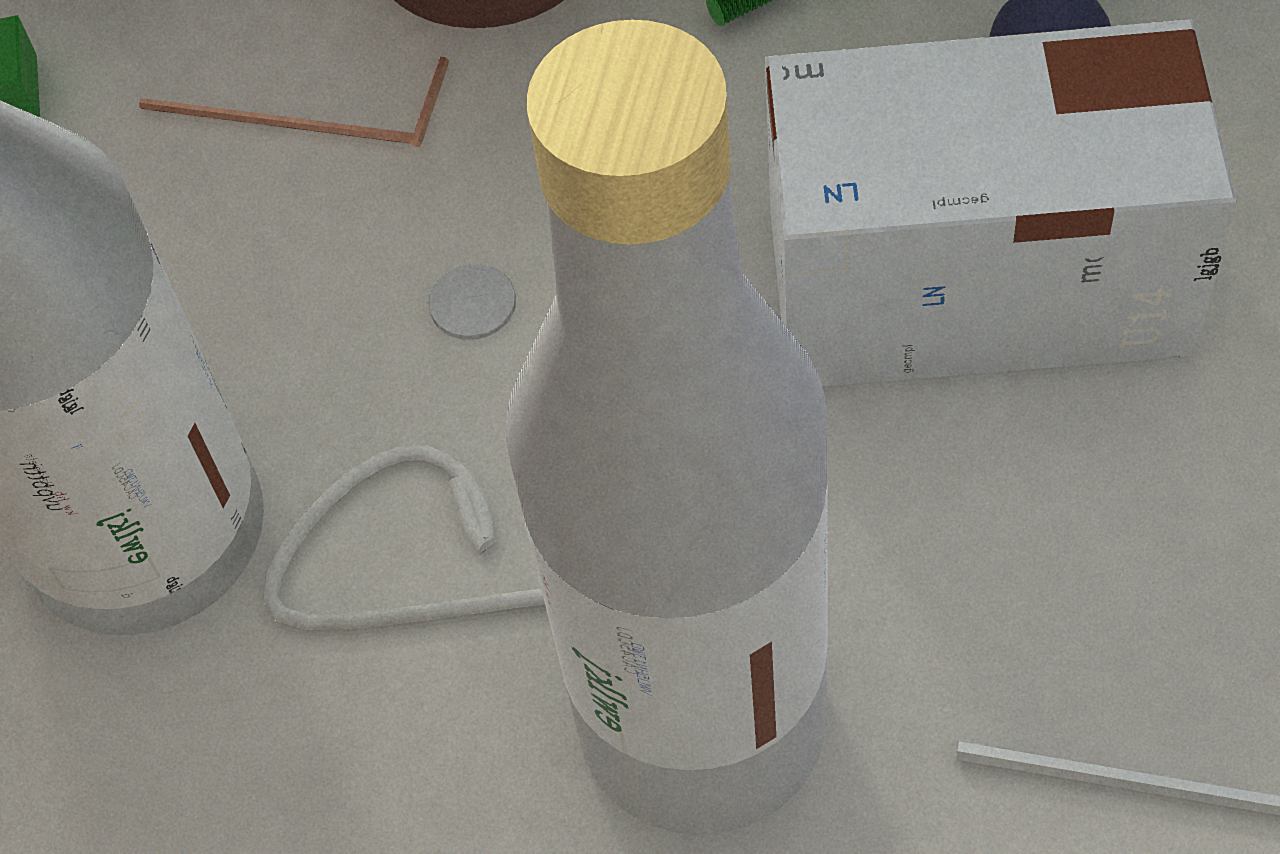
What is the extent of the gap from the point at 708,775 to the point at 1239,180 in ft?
0.778

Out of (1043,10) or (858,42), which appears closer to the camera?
(1043,10)

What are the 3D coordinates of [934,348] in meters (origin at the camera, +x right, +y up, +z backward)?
(0.075, 0.020, -0.552)

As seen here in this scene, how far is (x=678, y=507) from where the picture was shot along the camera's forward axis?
14.91 inches

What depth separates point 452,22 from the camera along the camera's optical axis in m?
0.638

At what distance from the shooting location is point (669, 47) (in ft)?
1.073

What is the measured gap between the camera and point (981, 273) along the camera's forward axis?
524 mm

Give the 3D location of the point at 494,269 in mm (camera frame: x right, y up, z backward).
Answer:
(-40, 43, -590)

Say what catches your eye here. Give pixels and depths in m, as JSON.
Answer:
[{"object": "hex key", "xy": [315, 124], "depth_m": 0.620}, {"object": "box", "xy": [996, 201], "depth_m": 0.509}]

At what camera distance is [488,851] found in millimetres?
506

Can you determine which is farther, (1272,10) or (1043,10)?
(1272,10)

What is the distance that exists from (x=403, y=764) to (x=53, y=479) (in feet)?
0.359

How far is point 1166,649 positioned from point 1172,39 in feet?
0.489

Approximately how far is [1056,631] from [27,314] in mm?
252

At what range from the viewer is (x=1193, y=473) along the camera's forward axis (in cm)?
54.4

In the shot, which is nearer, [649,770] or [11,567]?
[649,770]

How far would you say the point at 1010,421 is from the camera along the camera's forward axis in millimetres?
556

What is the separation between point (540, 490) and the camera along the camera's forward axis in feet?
1.282
